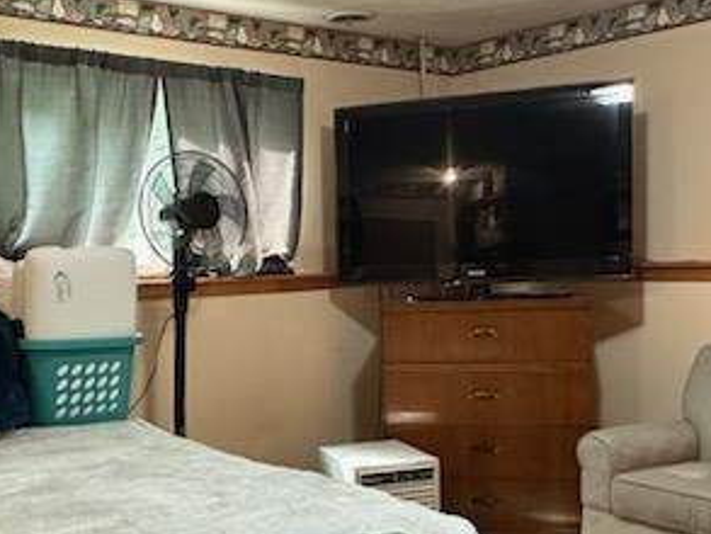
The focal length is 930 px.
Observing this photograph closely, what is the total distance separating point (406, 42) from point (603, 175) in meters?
1.21

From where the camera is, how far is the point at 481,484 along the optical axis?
362 cm

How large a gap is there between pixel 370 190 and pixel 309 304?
0.54m

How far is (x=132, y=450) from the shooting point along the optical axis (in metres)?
2.36

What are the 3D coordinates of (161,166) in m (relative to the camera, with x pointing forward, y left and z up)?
(3.48, 0.72, 0.37)

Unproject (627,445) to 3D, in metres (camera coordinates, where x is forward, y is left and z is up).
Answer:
(3.12, -0.91, -0.60)

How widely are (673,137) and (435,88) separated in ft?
3.81

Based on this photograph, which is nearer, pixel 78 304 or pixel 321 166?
pixel 78 304

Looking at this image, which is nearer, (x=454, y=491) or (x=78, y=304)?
(x=78, y=304)

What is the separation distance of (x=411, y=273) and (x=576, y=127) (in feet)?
2.75

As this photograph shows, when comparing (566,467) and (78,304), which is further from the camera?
(566,467)

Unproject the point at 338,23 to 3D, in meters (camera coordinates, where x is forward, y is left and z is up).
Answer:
(3.96, 0.07, 0.99)

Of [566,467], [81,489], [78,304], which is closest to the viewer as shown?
[81,489]

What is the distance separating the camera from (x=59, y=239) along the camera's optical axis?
3241mm

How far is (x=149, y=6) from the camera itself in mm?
3525

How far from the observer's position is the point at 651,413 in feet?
12.7

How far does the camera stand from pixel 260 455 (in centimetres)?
379

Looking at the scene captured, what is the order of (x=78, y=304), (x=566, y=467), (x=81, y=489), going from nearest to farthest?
1. (x=81, y=489)
2. (x=78, y=304)
3. (x=566, y=467)

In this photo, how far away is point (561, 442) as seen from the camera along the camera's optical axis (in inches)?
140

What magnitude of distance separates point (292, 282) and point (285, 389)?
1.46ft

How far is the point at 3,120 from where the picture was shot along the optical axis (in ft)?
10.2

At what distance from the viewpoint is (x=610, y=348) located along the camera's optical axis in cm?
402

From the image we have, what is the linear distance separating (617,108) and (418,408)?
136 centimetres
